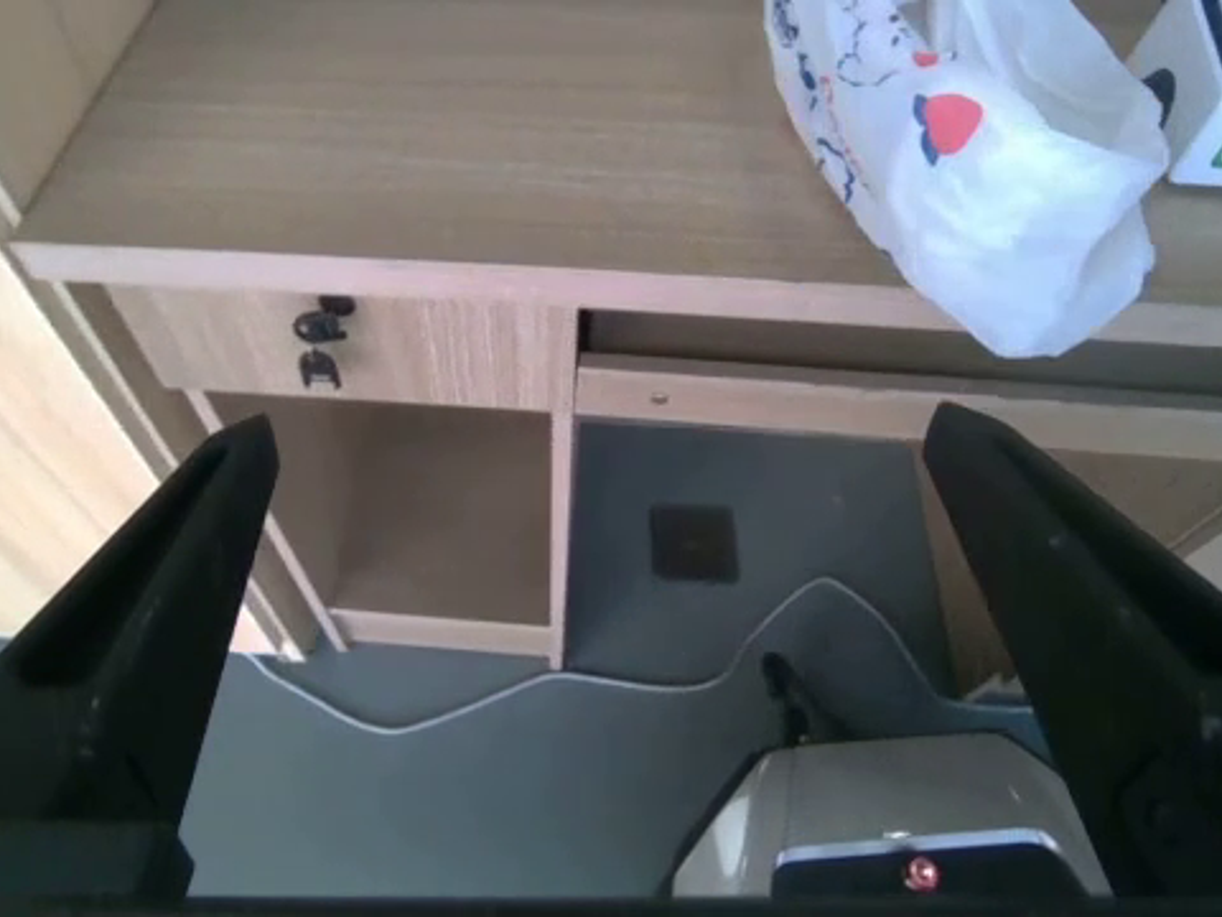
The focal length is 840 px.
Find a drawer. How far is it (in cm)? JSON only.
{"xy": [431, 352], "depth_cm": 55.0}
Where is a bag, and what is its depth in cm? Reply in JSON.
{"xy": [981, 136], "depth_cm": 35.5}
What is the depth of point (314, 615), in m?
1.05
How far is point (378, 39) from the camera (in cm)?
57.1
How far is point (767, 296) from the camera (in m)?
0.47
